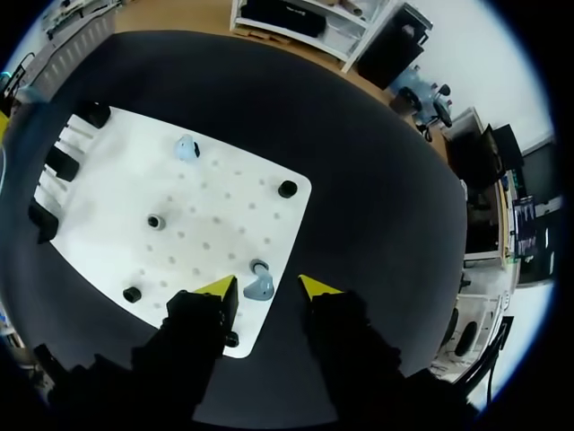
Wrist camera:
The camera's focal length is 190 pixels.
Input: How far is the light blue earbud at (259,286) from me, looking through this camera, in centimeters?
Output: 10 cm.
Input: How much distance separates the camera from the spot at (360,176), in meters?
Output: 0.18 m.
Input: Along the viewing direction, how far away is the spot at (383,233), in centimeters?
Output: 18 cm.
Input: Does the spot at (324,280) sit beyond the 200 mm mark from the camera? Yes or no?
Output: No.
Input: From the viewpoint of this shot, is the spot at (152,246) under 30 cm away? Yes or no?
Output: Yes.
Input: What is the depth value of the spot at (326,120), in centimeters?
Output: 19 cm.
